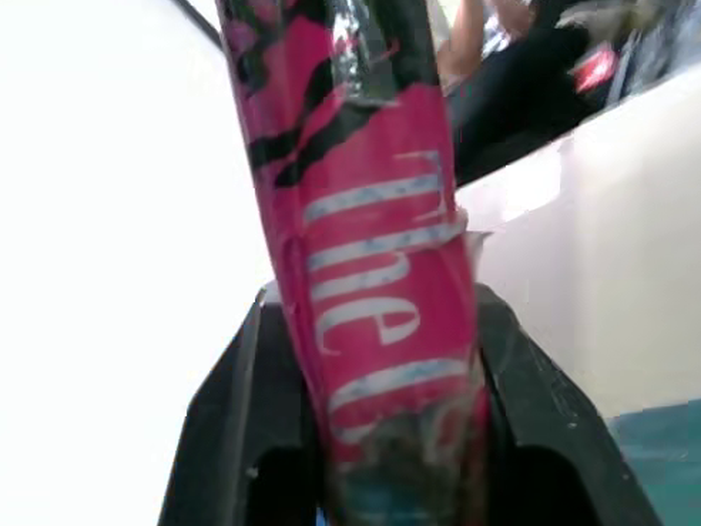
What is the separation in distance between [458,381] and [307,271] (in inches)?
0.78

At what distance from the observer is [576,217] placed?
1.828 feet

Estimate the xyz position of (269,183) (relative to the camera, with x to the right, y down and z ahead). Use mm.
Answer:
(-9, -9, 61)

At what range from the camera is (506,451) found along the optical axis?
0.060 m

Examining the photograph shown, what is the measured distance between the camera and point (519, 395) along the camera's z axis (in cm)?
6.3

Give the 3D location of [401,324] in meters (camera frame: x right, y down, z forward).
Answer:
(0.005, 0.006, 0.058)

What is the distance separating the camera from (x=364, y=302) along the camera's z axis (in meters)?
0.058

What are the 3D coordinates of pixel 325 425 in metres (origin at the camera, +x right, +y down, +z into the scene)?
(-0.003, 0.018, 0.062)

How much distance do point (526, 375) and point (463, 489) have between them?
0.015 meters

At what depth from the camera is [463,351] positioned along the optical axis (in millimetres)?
61

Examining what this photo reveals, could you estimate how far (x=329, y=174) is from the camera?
57 millimetres

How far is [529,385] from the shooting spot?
64 mm

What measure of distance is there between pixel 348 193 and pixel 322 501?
0.036 meters

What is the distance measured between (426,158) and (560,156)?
66.2 centimetres

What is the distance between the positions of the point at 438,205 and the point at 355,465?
29 mm

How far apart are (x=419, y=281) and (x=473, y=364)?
0.012 meters

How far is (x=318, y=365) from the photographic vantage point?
6.0cm

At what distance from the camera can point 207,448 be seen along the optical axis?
0.057 m
